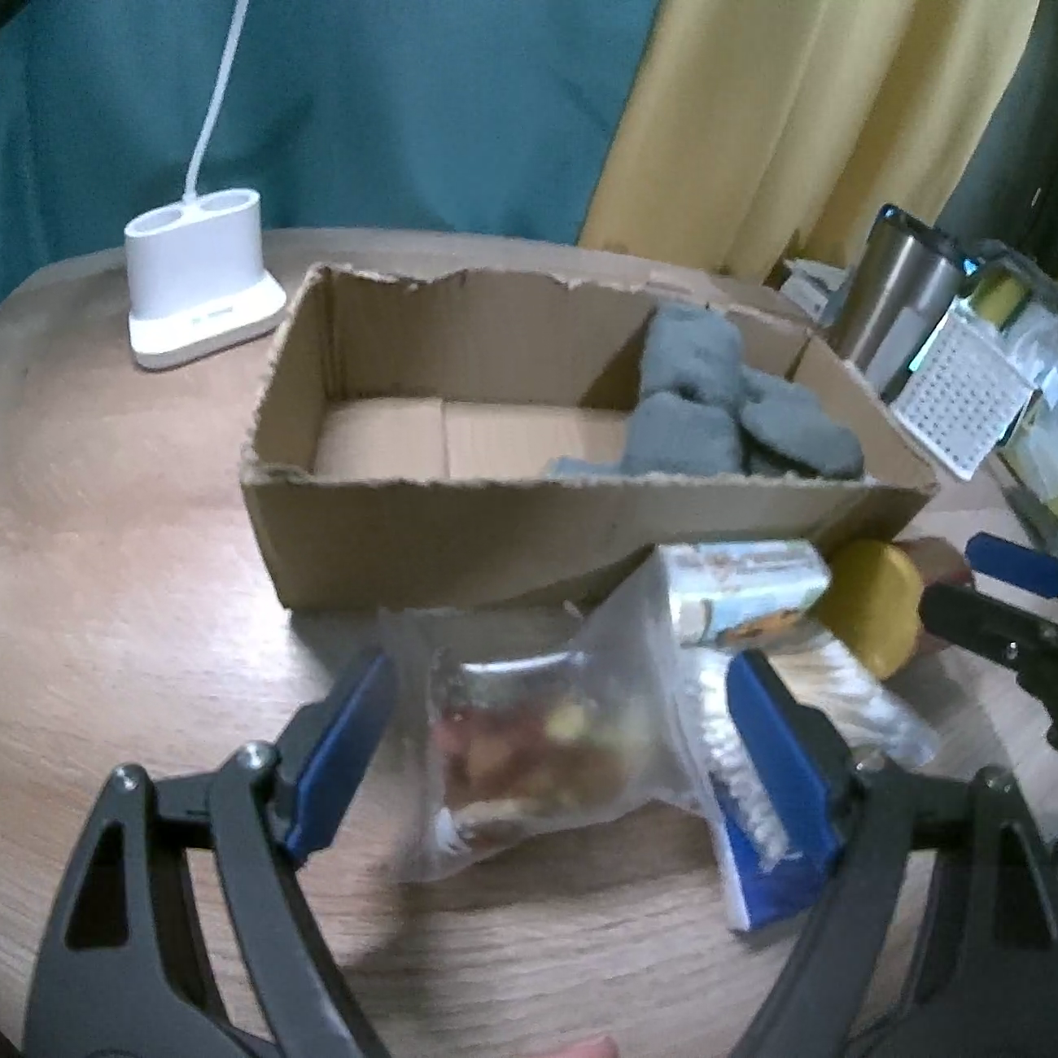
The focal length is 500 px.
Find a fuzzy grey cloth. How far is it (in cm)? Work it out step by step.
Position in the image: (675, 435)
Opposite edges: (626, 433), (740, 435)
Size in pixels = √((740 − 626)² + (435 − 433)²) = 114 px
Physical size ≈ 4.7 cm
Depth = focal length × physical size / size in pixels = 500 × 4.7 / 114 = 20.6 cm
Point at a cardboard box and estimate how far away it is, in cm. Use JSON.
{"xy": [417, 405], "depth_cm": 21.5}
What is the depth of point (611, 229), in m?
0.425
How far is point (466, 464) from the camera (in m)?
0.203
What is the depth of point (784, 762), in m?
0.077
